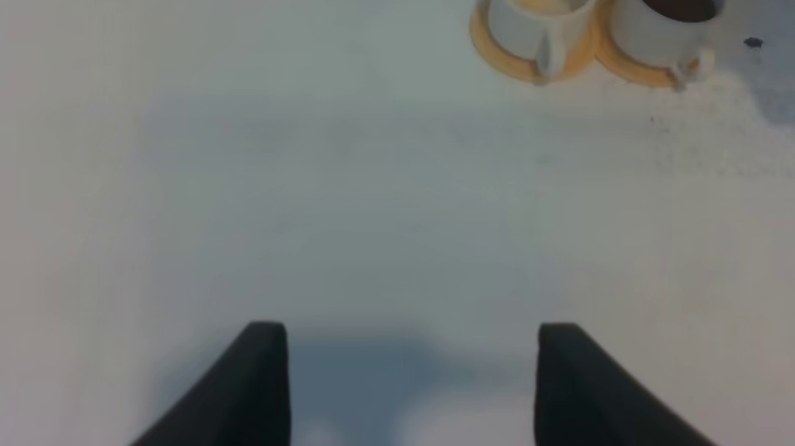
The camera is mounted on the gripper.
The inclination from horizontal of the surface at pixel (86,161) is 0 deg.
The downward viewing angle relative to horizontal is 59 deg.
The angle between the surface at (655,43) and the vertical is 6 deg.
